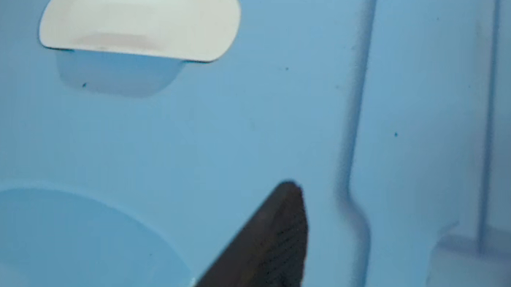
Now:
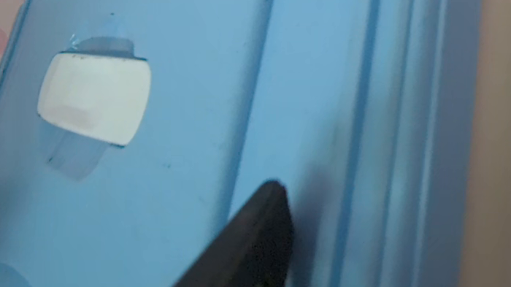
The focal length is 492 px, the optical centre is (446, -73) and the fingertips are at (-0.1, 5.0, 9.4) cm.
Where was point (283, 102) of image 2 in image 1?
[405, 14]
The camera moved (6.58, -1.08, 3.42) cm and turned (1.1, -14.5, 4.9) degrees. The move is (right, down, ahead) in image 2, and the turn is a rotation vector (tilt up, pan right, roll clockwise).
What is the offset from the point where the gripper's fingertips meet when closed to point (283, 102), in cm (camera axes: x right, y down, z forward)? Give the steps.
Same point in image 1: (405, 14)
Lens distortion: small
Corrected for the turn = (405, 14) rotated by (-1.1, 14.5, -4.9) degrees = (539, 23)
Shift in x = 539 - 283 = 256 px
Pixels from centre = 539 - 446 = 93 px
Depth = (focal length * move right - pixels from centre * move ahead) / shift = (492 * 6.58 - 93 * 3.42) / 256 = (3237.36 - 318.06) / 256 = 2919.3 / 256 = 11.4 cm
Right of the camera: about -3.8 cm
Down from the camera: about 3.8 cm
Offset = (right, down, depth) - fingertips = (-3.8, 3.8, 11.4) - (-0.1, 5.0, 9.4) = (-3.7, -1.2, 2.0) cm
Between the fingers? no
